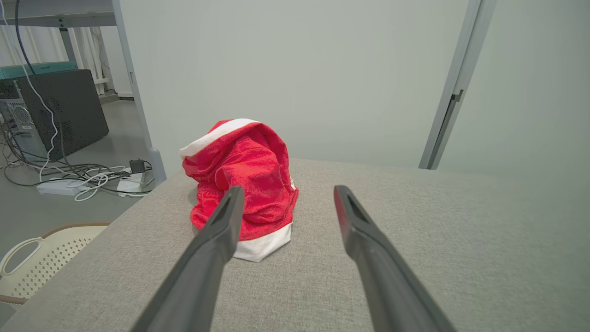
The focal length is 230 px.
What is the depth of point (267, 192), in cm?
26.4
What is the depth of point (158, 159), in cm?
87.1
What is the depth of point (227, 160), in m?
0.274
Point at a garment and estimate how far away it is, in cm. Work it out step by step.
Position in the image: (238, 156)
Opposite edges: (230, 120), (253, 260)
Span in pixels = √((253 - 230)² + (260 - 120)²) = 142 px
Physical span ≈ 16.5 cm
Depth = focal length × physical span / span in pixels = 230 × 16.5 / 142 = 26.7 cm
